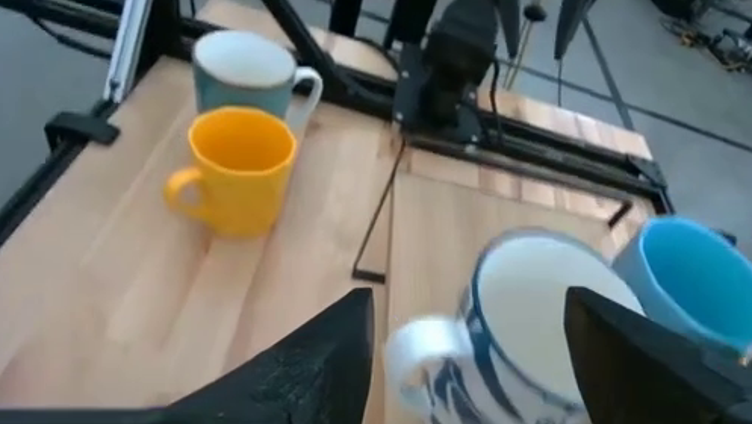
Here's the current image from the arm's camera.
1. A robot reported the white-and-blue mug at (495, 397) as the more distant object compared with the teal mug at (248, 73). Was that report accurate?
no
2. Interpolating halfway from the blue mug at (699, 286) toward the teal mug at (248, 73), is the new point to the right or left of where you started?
left
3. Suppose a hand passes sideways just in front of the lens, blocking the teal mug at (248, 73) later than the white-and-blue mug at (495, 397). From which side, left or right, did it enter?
right
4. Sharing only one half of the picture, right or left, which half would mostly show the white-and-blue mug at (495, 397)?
right
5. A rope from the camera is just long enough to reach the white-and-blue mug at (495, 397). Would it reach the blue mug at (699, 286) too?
no
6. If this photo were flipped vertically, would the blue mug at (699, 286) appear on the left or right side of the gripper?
right
